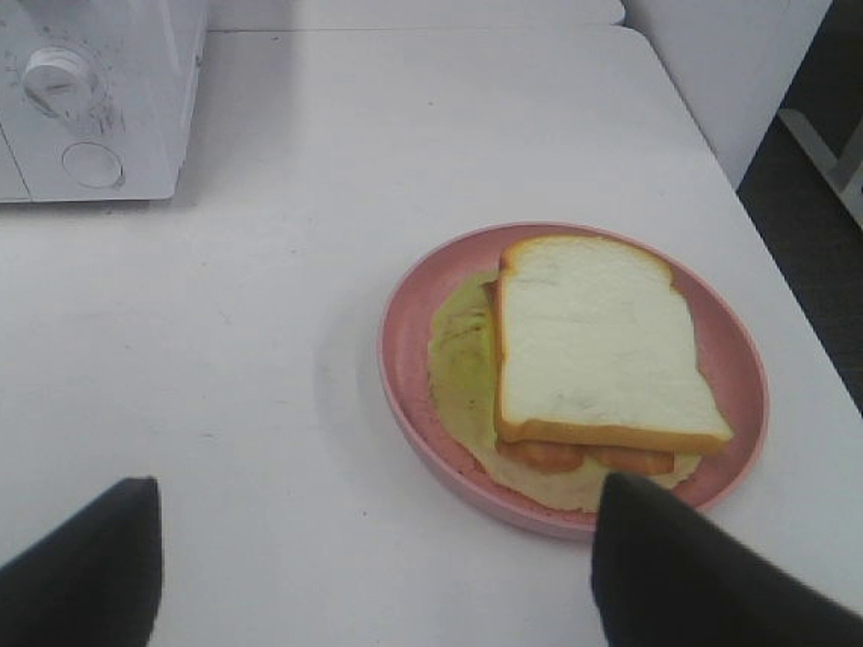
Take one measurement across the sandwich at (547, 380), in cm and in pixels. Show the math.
Actual span ≈ 14.0 cm
Edges: (441, 418), (693, 329)
Span in pixels = sqrt((693 - 441)^2 + (418 - 329)^2) = 267 px
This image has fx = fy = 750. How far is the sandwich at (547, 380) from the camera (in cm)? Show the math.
Depth = focal length * actual span / span in pixels = 750 * 14.0 / 267 = 39.3 cm
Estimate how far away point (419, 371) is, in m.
0.43
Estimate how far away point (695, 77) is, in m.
0.61
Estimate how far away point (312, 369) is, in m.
0.44
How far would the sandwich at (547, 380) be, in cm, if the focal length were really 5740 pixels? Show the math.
Depth = focal length * actual span / span in pixels = 5740 * 14.0 / 267 = 301.0 cm
